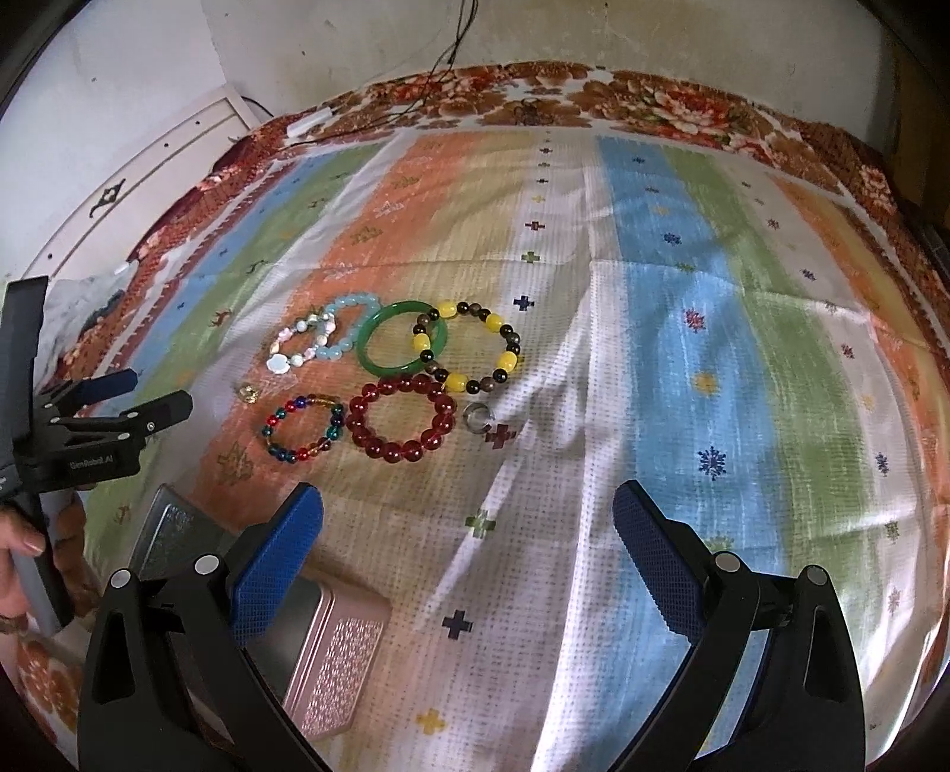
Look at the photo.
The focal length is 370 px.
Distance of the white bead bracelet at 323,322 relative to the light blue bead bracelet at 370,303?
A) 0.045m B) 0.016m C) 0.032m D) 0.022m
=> A) 0.045m
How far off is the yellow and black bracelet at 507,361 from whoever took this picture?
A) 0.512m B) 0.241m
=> B) 0.241m
